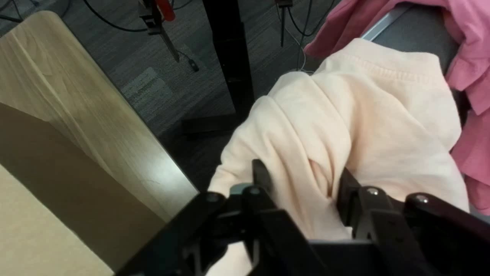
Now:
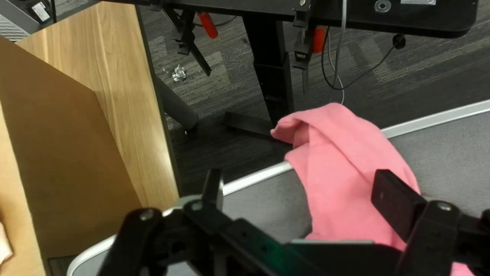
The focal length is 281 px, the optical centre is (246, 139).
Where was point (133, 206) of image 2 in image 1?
[152, 218]
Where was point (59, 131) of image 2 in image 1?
[42, 155]
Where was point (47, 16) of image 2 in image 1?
out of view
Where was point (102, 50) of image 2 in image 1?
[39, 75]
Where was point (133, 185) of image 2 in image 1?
[139, 201]
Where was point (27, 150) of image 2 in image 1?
[24, 172]
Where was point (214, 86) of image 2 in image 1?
[158, 102]
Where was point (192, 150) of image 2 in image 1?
hidden
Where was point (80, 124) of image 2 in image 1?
[56, 149]
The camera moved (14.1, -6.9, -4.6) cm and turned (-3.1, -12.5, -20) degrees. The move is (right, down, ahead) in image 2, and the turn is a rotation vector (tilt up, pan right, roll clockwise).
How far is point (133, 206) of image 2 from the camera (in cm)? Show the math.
Match in image 1: (152, 218)
Lens distortion: small
Without the rotation = (152, 218) rotated by (3.1, 12.5, 20) degrees = (199, 174)
Disparity in x = 199 - 133 = 66 px
Pixels from centre = 199 - 246 = -47 px
Depth = (focal length * move right - pixels from centre * move ahead) / disparity = (281 * 14.1 - (-47) * (-4.6)) / 66 = (3962.1 - 216.2) / 66 = 3745.9 / 66 = 56.8 cm
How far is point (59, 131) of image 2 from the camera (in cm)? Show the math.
Match in image 1: (42, 155)
Lens distortion: small
Without the rotation = (42, 155) rotated by (3.1, 12.5, 20) degrees = (131, 86)
Disparity in x = 131 - 59 = 72 px
Pixels from centre = 131 - 246 = -115 px
Depth = (focal length * move right - pixels from centre * move ahead) / disparity = (281 * 14.1 - (-115) * (-4.6)) / 72 = (3962.1 - 529) / 72 = 3433.1 / 72 = 47.7 cm
